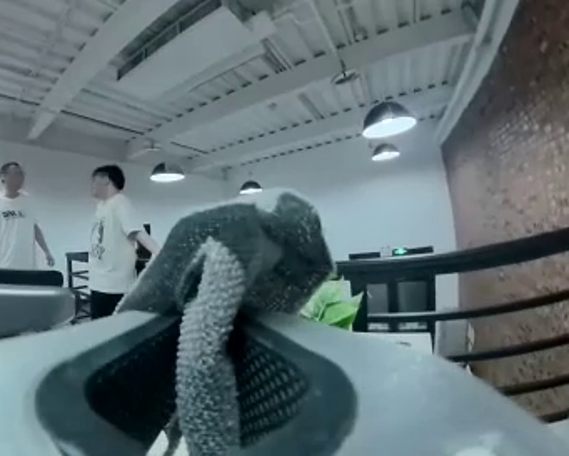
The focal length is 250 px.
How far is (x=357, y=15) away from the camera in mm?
2027

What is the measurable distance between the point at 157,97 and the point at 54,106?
1.307 m

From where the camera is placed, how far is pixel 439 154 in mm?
5110

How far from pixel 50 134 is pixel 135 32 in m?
2.773

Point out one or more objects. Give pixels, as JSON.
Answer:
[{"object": "grey cloth", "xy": [227, 283]}]

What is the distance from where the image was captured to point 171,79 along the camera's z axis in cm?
200.3

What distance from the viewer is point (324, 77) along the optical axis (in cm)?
262.1

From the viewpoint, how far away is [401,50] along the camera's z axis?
2308 mm

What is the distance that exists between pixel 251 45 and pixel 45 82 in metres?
2.478

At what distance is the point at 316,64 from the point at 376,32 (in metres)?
0.766

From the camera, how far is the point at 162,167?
10.453ft

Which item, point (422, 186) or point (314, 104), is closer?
point (314, 104)

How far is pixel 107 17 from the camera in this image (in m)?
1.282

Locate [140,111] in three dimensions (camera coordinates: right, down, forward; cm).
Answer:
(-203.6, -168.9, 299.0)

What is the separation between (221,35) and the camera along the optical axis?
62.48 inches

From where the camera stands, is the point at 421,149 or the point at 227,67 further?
the point at 421,149

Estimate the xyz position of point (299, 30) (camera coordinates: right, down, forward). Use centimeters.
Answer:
(27.1, -192.7, 212.1)

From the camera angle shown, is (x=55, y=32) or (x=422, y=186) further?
(x=422, y=186)
